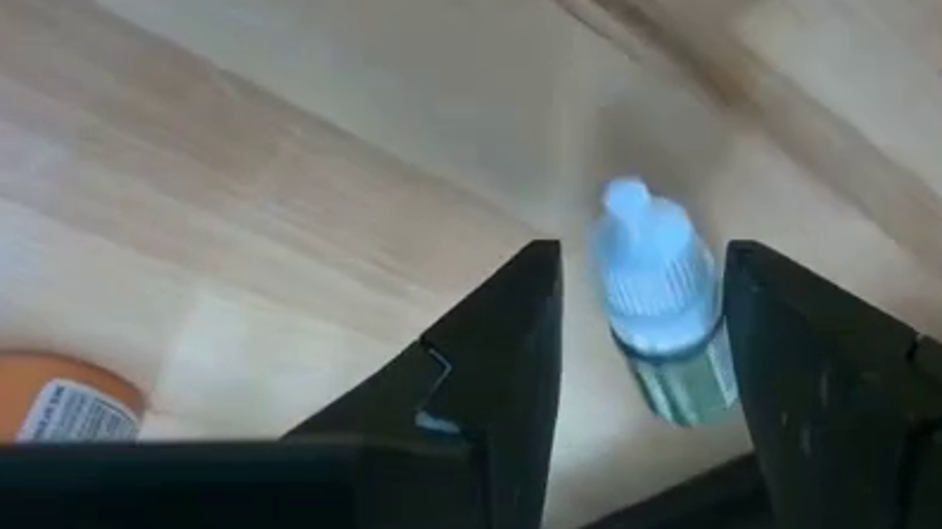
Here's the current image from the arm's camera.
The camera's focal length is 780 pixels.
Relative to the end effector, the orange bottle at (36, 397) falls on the left.
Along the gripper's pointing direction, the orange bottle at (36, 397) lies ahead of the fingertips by 1.6 centimetres.
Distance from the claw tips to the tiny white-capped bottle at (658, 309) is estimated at 0.5 centimetres.
